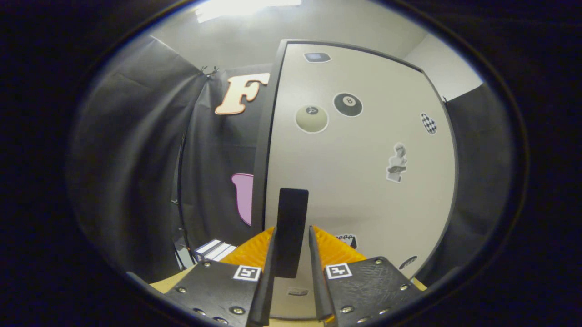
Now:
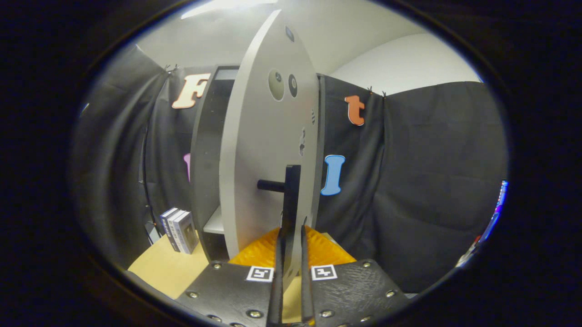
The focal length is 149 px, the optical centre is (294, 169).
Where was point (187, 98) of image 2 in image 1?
[234, 103]
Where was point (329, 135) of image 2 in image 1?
hidden
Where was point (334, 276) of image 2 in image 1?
on the gripper
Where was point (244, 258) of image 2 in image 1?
on the gripper
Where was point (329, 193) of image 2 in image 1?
hidden
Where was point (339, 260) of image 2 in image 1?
on the gripper
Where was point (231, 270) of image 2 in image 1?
on the gripper
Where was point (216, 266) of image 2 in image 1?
on the gripper
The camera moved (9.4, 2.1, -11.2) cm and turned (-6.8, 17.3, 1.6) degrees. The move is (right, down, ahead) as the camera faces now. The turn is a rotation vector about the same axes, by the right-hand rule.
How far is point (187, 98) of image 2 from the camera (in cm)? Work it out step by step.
In image 1: (234, 103)
Lens distortion: too large to triangulate
Depth by eye: about 61.8 cm
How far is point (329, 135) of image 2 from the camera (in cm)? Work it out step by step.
In image 1: hidden, so can't triangulate
Depth by eye: about 99.7 cm
